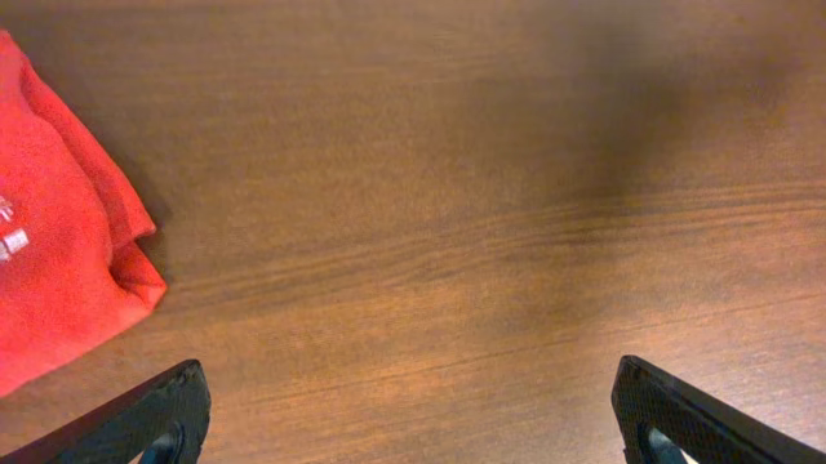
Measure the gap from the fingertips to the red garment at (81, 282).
0.257 m
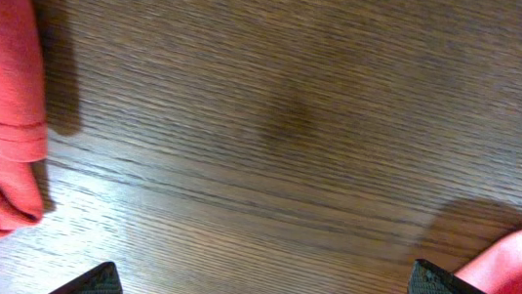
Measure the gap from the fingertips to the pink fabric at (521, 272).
0.112 m
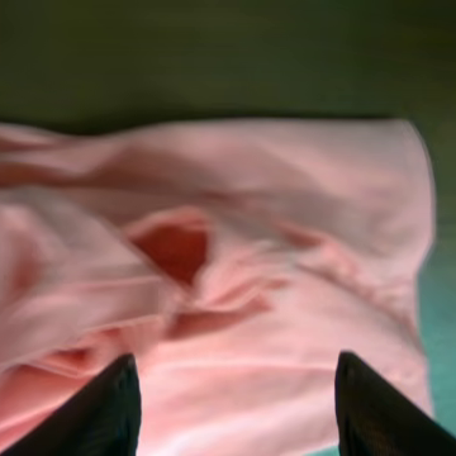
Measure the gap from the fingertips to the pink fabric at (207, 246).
0.094 m
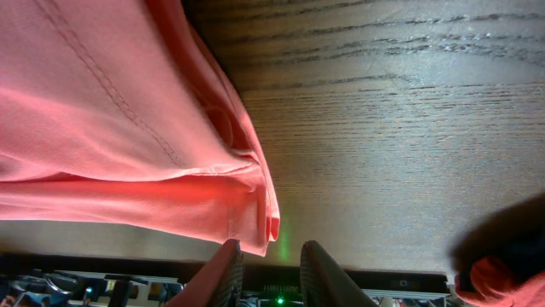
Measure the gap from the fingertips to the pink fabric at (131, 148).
0.062 m
